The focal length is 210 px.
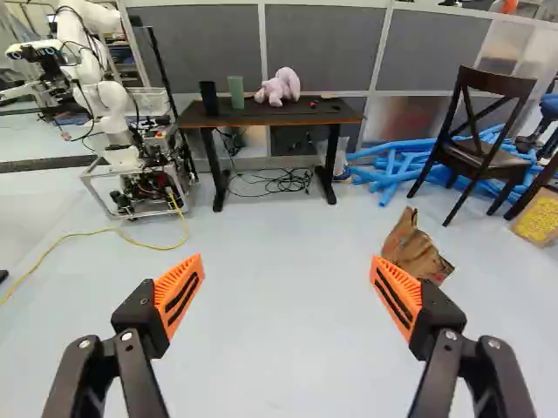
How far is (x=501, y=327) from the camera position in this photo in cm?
94.0

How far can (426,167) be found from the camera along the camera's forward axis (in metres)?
1.56

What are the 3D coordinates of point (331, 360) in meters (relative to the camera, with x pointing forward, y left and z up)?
(0.862, -0.189, -0.598)

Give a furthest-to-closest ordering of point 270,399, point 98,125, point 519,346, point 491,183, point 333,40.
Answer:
point 491,183
point 333,40
point 98,125
point 519,346
point 270,399

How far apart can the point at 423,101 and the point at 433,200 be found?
932 mm

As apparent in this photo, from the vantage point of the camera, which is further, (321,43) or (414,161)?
(414,161)

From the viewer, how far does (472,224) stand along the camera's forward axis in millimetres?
1491

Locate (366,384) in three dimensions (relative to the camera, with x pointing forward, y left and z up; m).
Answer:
(0.797, -0.311, -0.652)

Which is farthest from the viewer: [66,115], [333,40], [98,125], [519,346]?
[66,115]

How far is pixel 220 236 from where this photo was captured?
4.579ft

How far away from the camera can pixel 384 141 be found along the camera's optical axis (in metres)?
2.08

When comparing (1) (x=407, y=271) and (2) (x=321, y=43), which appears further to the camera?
(2) (x=321, y=43)

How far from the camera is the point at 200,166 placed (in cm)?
201.7

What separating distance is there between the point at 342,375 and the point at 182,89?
2041mm

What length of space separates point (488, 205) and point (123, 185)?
2802 mm

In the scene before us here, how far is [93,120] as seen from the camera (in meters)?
1.07

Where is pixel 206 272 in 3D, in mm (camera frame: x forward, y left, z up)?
(1185, 457, -315)

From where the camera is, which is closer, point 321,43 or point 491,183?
point 321,43

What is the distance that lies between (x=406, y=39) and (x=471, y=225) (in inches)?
57.91

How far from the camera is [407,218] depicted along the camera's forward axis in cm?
107.8

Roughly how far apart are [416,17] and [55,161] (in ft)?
11.95

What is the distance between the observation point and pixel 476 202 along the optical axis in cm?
169.0

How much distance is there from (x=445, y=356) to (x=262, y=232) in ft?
4.42
